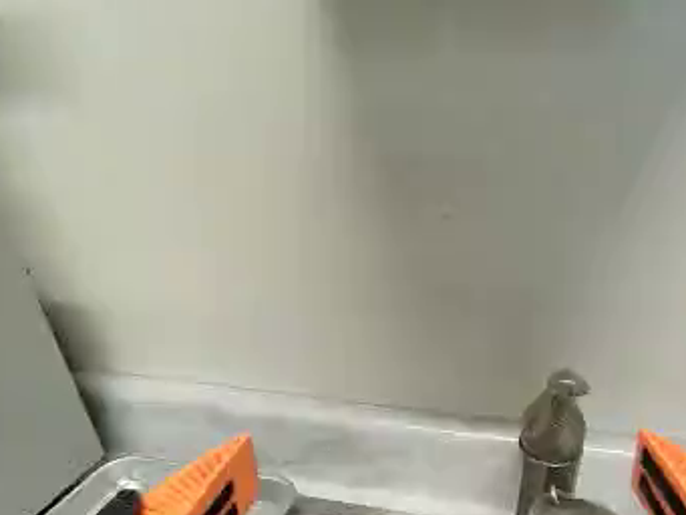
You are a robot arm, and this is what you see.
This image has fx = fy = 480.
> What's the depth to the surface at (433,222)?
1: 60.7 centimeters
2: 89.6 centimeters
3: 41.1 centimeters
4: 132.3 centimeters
3
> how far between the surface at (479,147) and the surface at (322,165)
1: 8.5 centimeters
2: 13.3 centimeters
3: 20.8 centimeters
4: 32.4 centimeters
2
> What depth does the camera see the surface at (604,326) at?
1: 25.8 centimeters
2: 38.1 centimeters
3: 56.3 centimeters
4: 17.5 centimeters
2
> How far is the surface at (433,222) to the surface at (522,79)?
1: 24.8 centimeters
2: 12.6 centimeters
2
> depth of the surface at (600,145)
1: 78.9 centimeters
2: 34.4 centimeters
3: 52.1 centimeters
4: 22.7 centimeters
2
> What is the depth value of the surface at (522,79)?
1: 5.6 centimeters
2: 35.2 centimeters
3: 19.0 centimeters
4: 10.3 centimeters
2
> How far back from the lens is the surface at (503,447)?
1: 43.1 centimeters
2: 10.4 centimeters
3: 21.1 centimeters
1
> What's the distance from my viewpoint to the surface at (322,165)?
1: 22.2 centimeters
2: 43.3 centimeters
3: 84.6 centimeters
2
